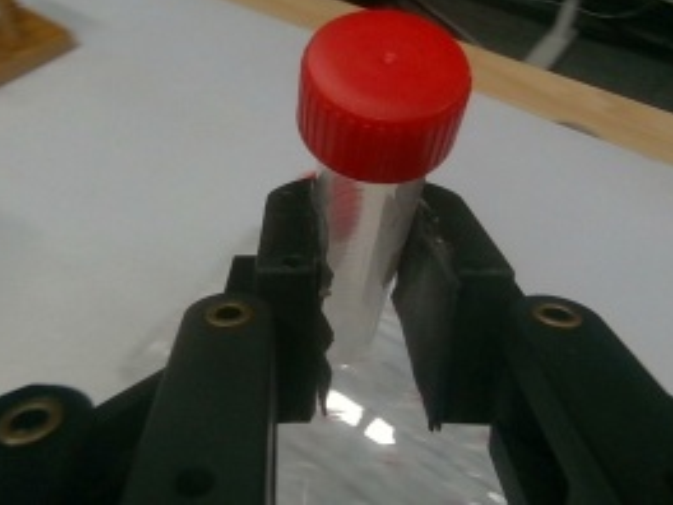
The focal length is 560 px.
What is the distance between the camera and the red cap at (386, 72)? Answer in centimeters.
5 cm
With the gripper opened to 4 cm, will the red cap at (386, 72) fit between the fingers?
Yes
